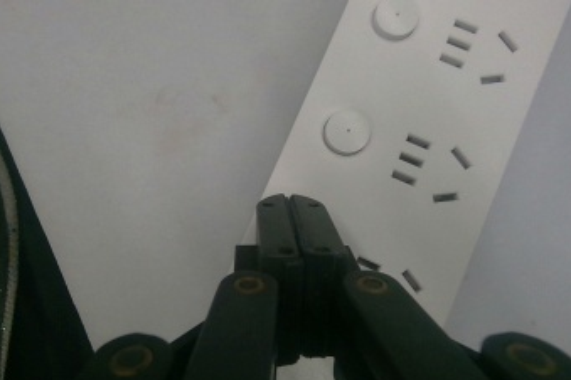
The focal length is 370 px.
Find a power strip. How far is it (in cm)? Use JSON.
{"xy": [400, 145], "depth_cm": 11.7}
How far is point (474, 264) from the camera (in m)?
0.144
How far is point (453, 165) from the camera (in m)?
0.116
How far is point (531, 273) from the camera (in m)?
0.144
